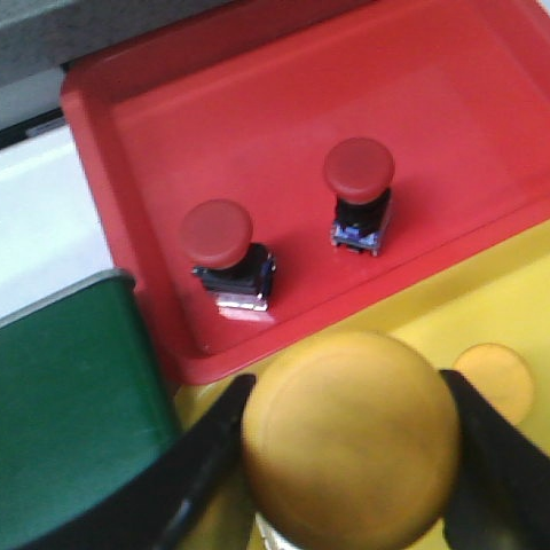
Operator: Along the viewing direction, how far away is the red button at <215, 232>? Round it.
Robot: 29 cm.
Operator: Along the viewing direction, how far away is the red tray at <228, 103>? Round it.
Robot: 42 cm.
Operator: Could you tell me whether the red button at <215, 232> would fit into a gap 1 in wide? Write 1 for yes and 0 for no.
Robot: 0
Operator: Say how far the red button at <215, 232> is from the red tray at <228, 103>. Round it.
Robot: 17 cm.
